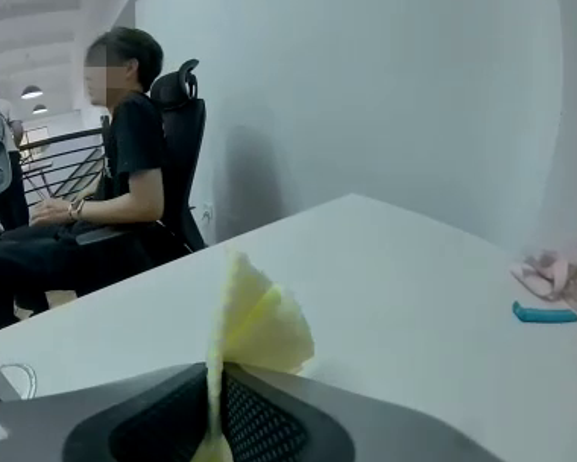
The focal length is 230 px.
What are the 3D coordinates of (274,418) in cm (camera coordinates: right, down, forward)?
(-0.1, 6.4, 6.5)

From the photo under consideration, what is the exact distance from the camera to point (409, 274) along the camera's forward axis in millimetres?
295

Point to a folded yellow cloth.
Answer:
(257,322)

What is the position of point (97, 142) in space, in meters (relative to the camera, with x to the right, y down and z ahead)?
(-2.586, -1.364, 2.416)

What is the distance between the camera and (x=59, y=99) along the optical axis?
100.26 inches

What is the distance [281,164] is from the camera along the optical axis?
91.1 centimetres

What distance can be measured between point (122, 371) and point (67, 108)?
5.12 meters

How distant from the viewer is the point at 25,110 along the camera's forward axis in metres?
2.06

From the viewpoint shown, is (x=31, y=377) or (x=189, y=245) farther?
(x=189, y=245)

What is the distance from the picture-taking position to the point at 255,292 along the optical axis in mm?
107

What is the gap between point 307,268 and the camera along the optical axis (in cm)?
28.1

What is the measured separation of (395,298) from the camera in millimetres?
248

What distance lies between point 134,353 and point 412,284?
0.997 feet

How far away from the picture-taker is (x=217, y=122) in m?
1.10

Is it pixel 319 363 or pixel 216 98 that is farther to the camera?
pixel 216 98

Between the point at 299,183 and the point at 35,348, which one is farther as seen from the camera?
the point at 299,183

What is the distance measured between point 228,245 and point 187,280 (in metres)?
0.09

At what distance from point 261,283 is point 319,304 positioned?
0.13 metres
